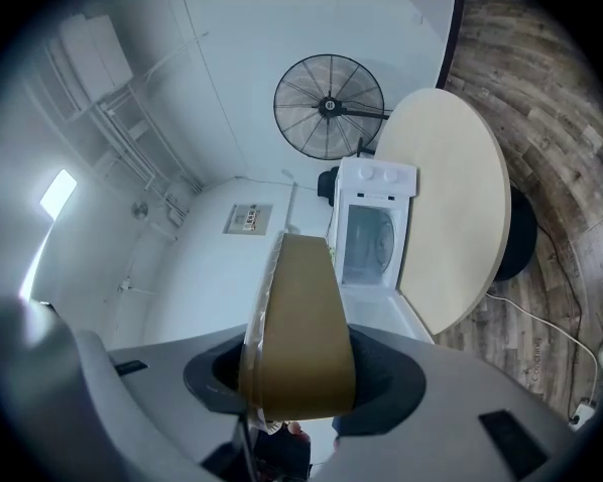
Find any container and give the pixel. 302,331
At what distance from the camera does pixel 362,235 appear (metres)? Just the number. 0.72
